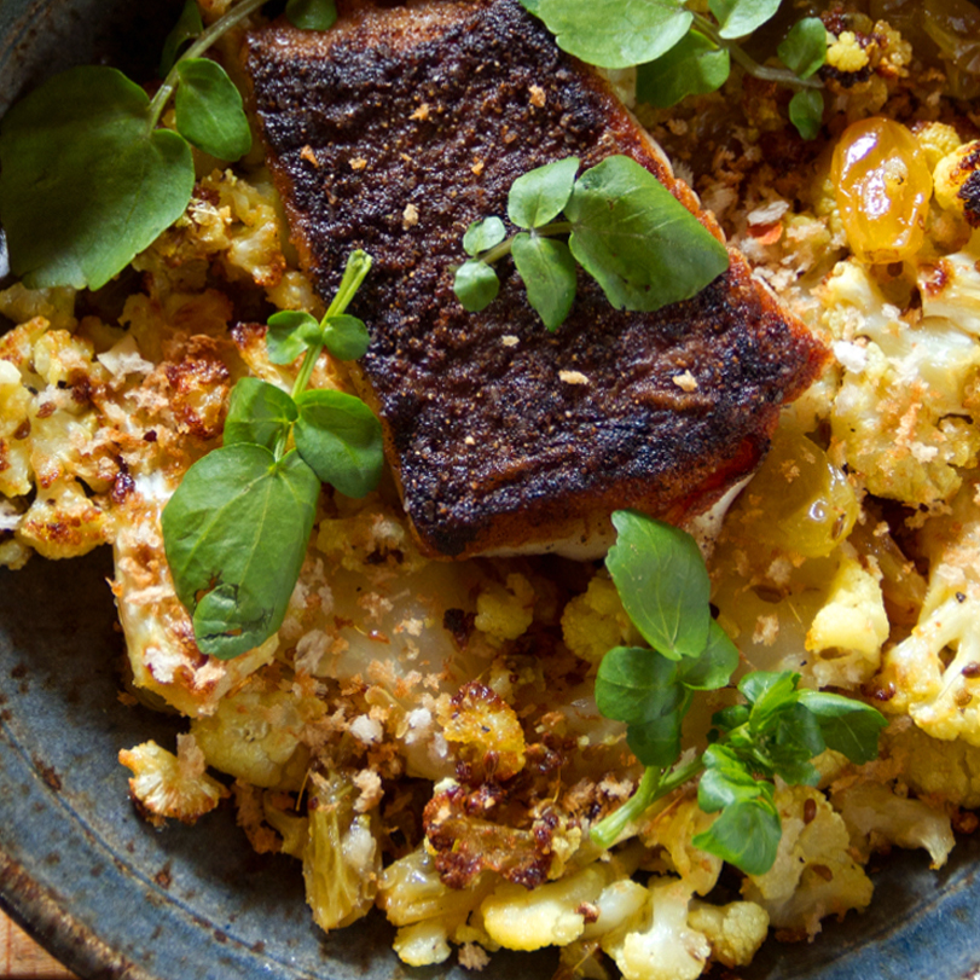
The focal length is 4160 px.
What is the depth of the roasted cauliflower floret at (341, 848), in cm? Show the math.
Edge pixels: (337, 768), (329, 929)
True span ≈ 2.6 cm
Span in pixels = √((337 - 329)² + (929 - 768)²) = 161 px
Distance from the camera = focal length · true span / span in pixels = 4160 · 2.6 / 161 = 67.2 cm
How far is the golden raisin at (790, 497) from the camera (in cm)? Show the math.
Edge pixels: (794, 411), (723, 544)
True span ≈ 2.5 cm
Span in pixels = √((794 - 723)² + (544 - 411)²) = 151 px
Distance from the camera = focal length · true span / span in pixels = 4160 · 2.5 / 151 = 68.9 cm
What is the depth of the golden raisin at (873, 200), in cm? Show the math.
Edge pixels: (881, 116), (881, 265)
True span ≈ 2.5 cm
Span in pixels = 265 - 116 = 149 px
Distance from the camera = focal length · true span / span in pixels = 4160 · 2.5 / 149 = 69.8 cm
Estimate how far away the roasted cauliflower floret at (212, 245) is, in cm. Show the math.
Edge pixels: (137, 256), (294, 256)
True span ≈ 2.6 cm
Span in pixels = 294 - 137 = 157 px
Distance from the camera = focal length · true span / span in pixels = 4160 · 2.6 / 157 = 68.9 cm
